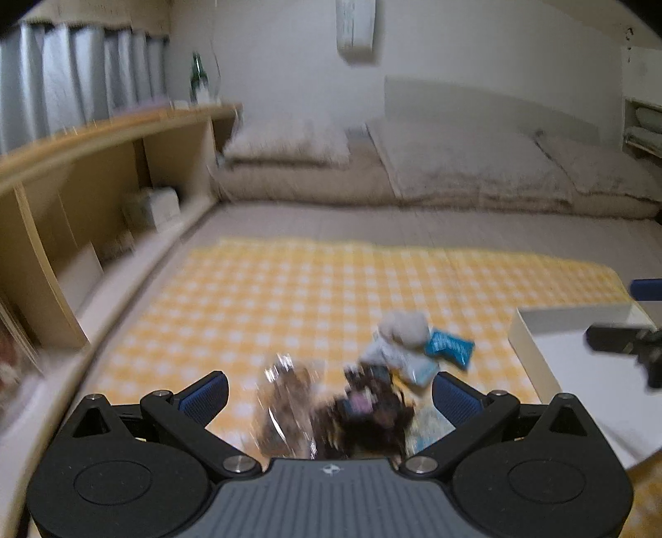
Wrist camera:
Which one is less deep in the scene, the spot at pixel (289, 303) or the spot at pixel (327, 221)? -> The spot at pixel (289, 303).
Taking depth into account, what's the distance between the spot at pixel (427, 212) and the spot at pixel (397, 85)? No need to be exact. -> ~24 inches.
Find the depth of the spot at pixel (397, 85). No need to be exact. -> ~38 inches.
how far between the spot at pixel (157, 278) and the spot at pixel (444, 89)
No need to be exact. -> ~48 inches.
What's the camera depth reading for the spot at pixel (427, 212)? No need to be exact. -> ~33 inches.
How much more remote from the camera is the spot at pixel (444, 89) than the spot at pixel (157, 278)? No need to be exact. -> ~17 inches.
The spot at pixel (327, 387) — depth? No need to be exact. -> ~14 inches.
